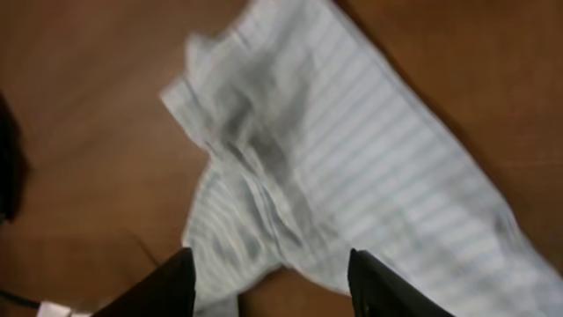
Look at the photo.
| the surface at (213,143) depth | 8.5 inches. |
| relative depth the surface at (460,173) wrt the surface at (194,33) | -2.7 inches. |
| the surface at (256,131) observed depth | 7.7 inches. |
